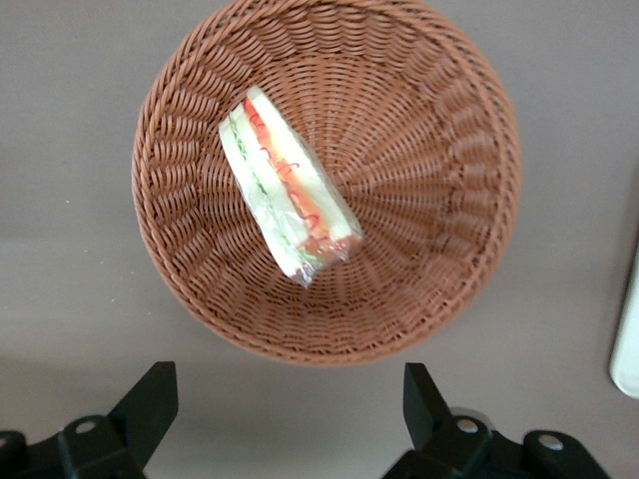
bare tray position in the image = not in view
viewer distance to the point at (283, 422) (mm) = 416
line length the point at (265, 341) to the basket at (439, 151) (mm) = 219
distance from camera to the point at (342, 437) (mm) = 423
